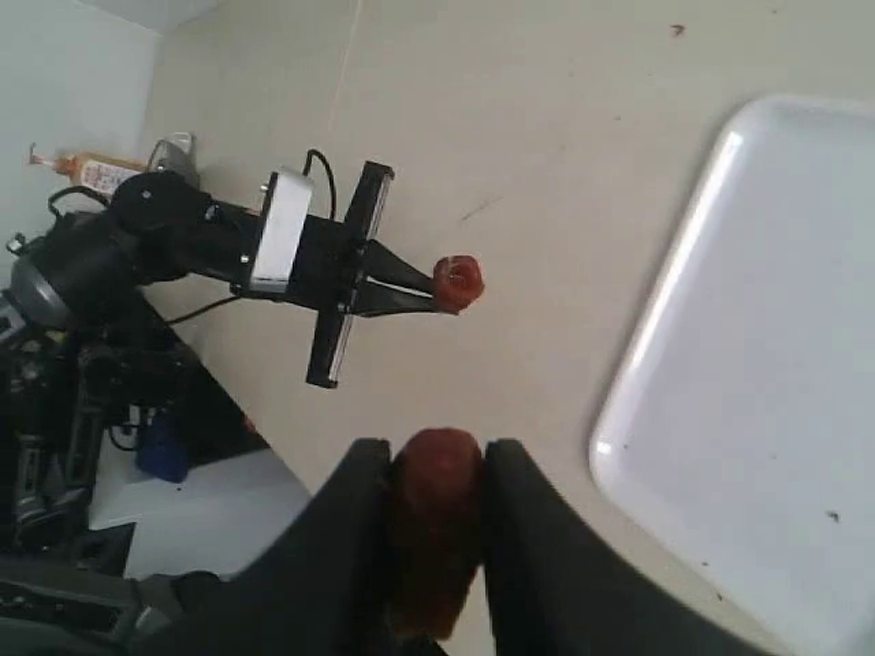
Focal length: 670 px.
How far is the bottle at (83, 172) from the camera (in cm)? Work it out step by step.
Actual size ≈ 7.5 cm
Edge pixels: (81, 185), (88, 152)
Size in pixels = √((88 − 81)² + (185 − 152)²) = 34 px
Depth = focal length × actual size / size in pixels = 670 × 7.5 / 34 = 147.8 cm
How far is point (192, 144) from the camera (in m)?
1.467
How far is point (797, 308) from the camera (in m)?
0.364
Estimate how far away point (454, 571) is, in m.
0.103
